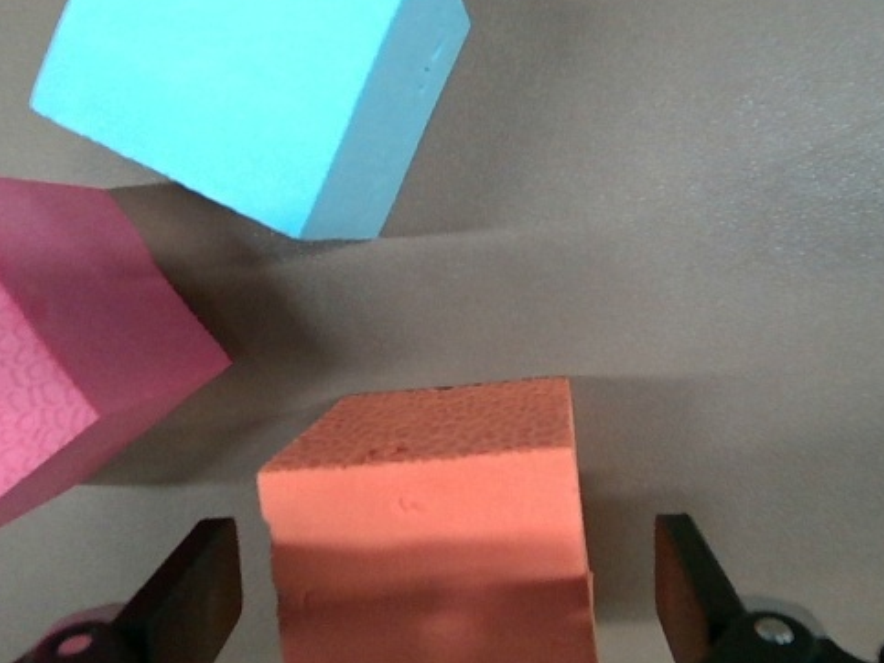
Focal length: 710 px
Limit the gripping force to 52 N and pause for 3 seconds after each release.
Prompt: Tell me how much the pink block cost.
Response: Can't tell from the photo.

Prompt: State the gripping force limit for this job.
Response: 52 N

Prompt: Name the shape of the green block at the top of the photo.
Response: The block at the top is light blue rather than green, and it is box-shaped.

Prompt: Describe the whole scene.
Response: Three foam-like blocks, one light blue, one pink and one orange, sit on a grey surface. The orange one is at the bottom between two dark gripper fingers, while the blue one is at the top and the pink one is at the left edge. The blocks cast soft shadows on the surface.

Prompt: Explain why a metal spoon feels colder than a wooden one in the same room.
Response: Metal conducts heat away from your hand faster than wood does.

